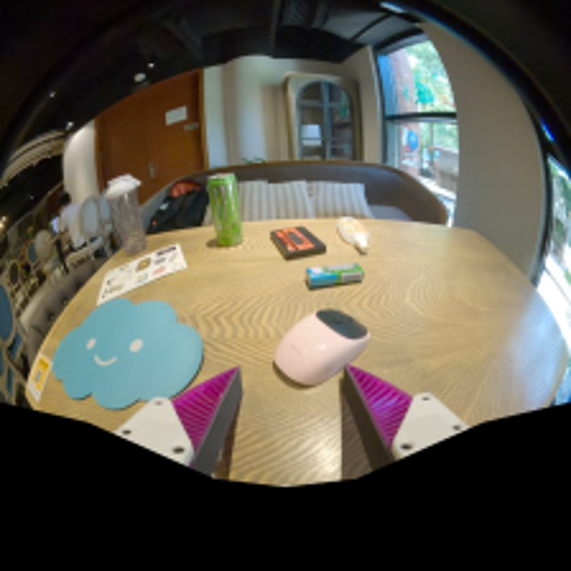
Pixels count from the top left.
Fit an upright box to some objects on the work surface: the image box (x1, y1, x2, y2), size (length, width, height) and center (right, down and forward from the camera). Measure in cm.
1. pink computer mouse: [275, 308, 370, 385]; [8.9, 5.6, 3.3]; [3.7, 6.2, 21.1] cm

